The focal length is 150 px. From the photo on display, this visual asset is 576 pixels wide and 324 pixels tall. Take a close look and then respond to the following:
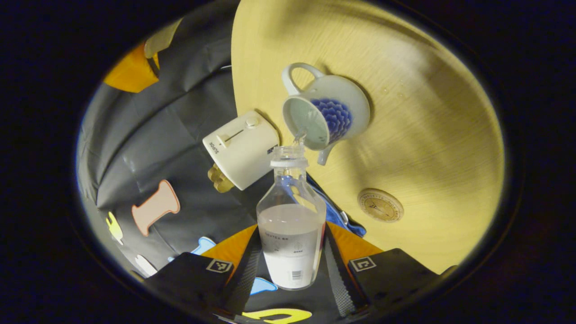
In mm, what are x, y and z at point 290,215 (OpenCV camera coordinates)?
(2, 42, 101)

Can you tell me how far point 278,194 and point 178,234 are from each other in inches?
21.05

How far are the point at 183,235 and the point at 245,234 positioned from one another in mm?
473

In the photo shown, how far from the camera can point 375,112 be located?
139mm

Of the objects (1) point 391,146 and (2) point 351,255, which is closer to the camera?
(2) point 351,255

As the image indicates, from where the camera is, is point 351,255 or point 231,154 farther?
point 231,154

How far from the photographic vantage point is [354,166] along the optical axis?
228 mm

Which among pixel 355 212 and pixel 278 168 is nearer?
pixel 278 168

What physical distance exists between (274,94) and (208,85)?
0.464 metres

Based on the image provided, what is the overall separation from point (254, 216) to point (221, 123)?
0.418 meters

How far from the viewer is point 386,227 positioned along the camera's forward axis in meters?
0.247

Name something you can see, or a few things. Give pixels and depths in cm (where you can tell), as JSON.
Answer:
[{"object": "wooden table", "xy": [427, 112]}, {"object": "white toaster", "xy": [243, 149], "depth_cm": 31.3}, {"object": "round coaster", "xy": [380, 205]}, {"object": "clear water bottle", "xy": [290, 243]}, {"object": "folded blue cloth", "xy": [338, 214], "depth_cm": 34.4}]

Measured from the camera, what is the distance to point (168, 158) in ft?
1.386

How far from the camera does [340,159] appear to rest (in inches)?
9.74

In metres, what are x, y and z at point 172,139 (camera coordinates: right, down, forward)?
(-0.473, -0.123, 0.440)

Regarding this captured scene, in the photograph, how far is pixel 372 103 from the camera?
0.441 ft

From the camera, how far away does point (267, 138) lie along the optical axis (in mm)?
334

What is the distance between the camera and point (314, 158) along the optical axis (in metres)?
0.310
